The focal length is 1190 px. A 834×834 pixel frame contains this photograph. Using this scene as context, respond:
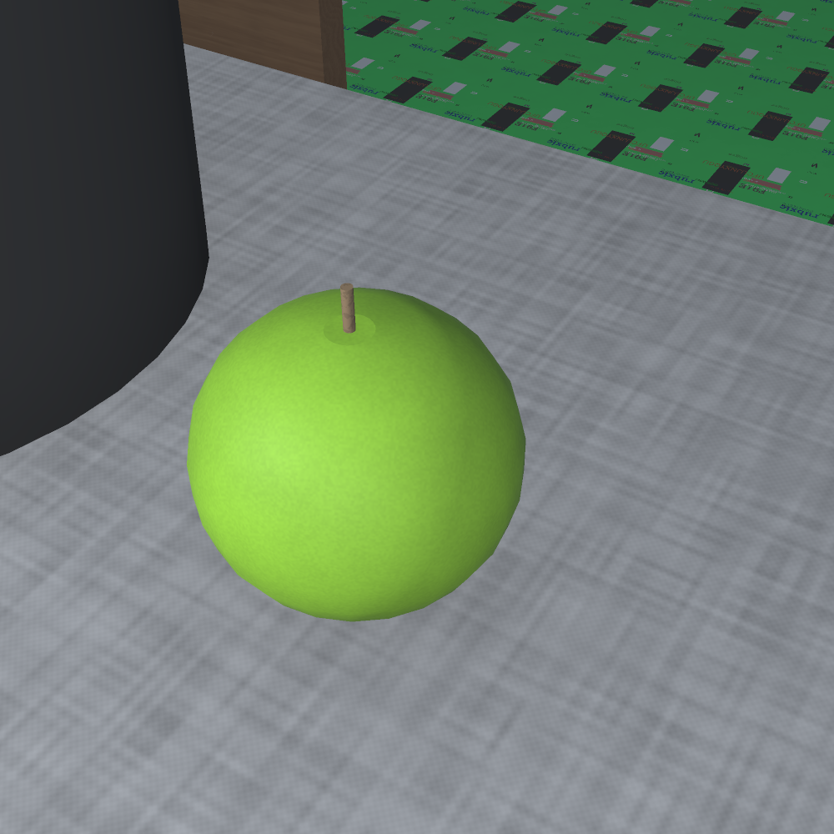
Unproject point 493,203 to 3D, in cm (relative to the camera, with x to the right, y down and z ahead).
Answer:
(2.5, -7.1, 39.4)

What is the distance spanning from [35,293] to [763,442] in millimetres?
185

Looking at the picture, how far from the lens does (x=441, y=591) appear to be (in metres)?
0.24

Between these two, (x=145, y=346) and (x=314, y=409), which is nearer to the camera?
(x=314, y=409)

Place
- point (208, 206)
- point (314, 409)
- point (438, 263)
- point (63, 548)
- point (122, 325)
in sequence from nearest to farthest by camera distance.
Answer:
point (314, 409) → point (63, 548) → point (122, 325) → point (438, 263) → point (208, 206)

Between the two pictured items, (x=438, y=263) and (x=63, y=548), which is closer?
(x=63, y=548)

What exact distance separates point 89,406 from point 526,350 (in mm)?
120

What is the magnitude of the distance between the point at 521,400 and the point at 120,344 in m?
0.11

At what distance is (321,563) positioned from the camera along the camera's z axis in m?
0.23

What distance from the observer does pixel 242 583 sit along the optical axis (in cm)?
27.3

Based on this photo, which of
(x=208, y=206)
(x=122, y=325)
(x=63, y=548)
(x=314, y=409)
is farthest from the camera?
(x=208, y=206)

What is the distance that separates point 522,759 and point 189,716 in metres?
0.07

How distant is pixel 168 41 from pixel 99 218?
0.05 m

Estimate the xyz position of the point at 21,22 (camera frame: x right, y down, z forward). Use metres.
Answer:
(-0.083, -0.083, 0.251)

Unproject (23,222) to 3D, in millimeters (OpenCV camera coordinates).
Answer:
(-90, -45, 274)

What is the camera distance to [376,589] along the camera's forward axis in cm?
23.2

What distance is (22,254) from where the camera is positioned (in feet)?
0.91

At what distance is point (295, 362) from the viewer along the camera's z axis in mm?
230

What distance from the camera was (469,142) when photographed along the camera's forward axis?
426 mm

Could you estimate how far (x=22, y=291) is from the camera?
0.28m

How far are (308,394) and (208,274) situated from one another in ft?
0.50

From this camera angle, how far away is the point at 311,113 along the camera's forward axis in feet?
1.46

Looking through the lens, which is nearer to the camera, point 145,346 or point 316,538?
point 316,538
